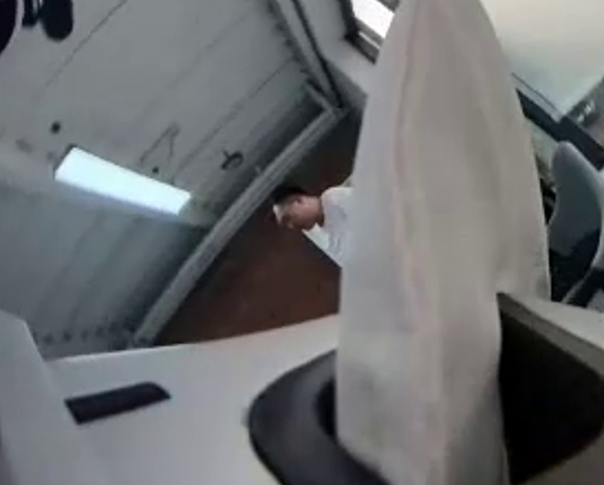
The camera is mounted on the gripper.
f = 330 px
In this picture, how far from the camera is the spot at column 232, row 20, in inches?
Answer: 87.5 in.
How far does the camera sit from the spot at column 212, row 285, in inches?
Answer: 164.8 in.
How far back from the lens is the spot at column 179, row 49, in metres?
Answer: 2.181 m.
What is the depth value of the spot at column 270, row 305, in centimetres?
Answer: 399.0 cm.
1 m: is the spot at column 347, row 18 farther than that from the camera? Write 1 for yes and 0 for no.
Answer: 1
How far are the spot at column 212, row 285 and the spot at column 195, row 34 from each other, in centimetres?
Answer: 273.2 cm.
